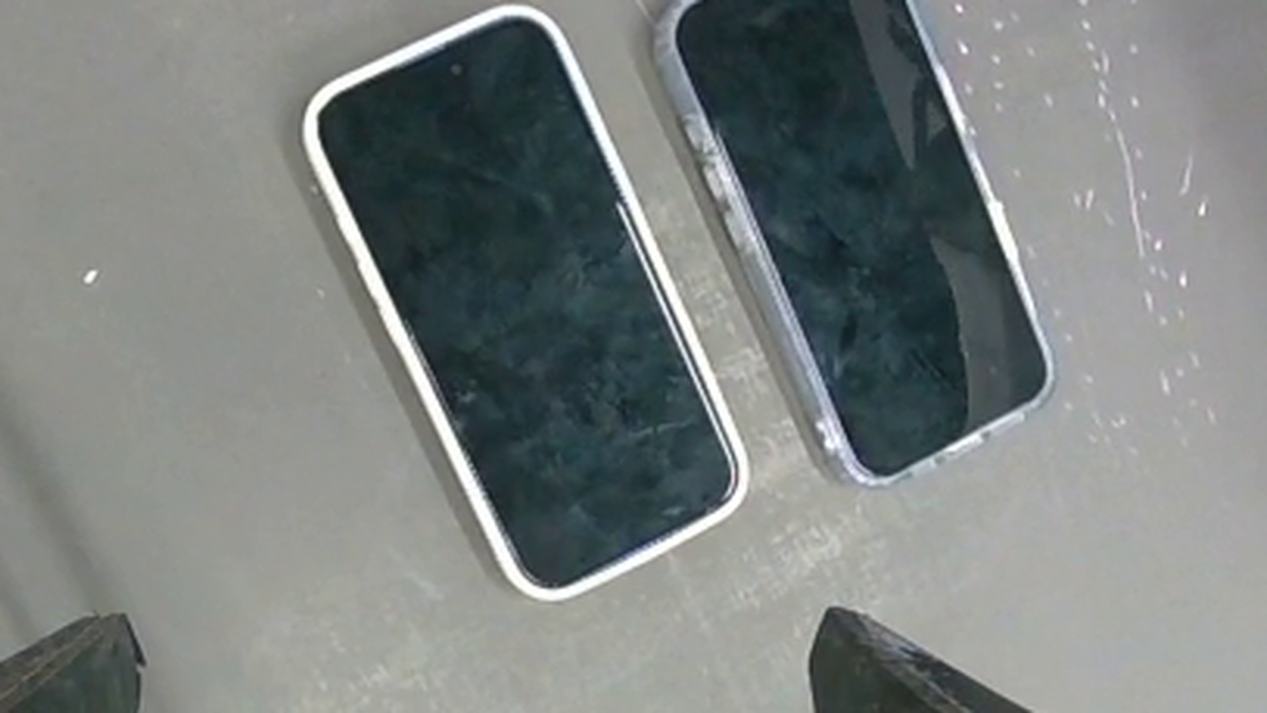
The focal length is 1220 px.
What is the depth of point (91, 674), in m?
0.13
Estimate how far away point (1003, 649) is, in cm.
37.3
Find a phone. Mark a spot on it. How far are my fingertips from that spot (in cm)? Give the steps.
Where the fingertips would meet: pixel (468, 647), depth ≈ 14.9 cm
Phone: pixel (477, 185), depth ≈ 32.4 cm
Ahead = object depth − fingertip depth = 32.4 − 14.9 = 17.5 cm
Right of the fingertips ≈ 0.3 cm
Down from the fingertips ≈ -10.0 cm
Straight-line distance = √(ahead² + right² + down²) = √(17.5² + 0.3² + (-10.0)²) = 20.2 cm
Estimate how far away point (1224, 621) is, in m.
0.39
